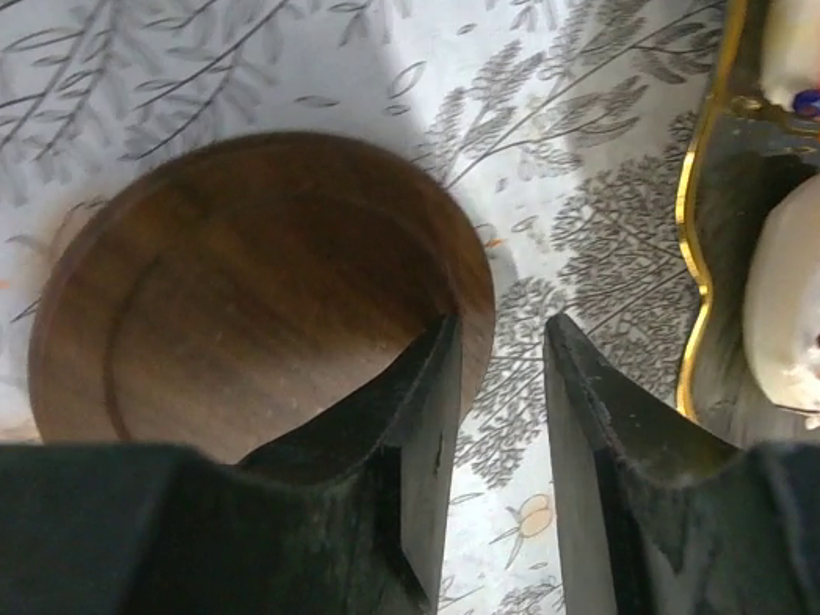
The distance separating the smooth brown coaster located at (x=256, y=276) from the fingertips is 0.052 m.
